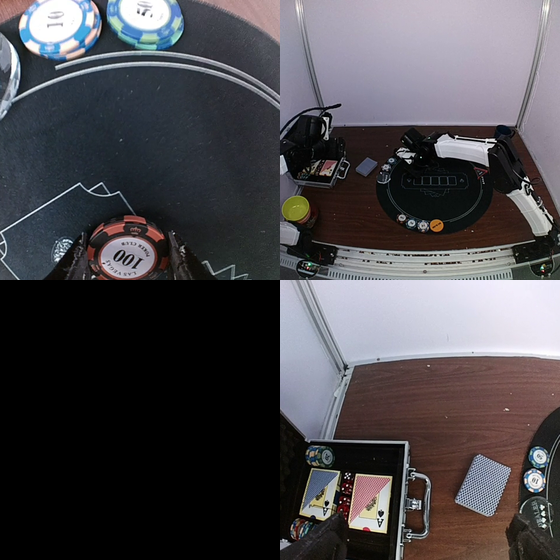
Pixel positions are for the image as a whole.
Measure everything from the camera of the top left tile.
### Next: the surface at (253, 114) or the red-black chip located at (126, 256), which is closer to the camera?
The red-black chip located at (126, 256).

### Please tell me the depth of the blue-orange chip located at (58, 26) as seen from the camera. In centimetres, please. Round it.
8 centimetres.

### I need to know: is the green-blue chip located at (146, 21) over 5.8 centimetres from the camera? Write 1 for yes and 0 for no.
1

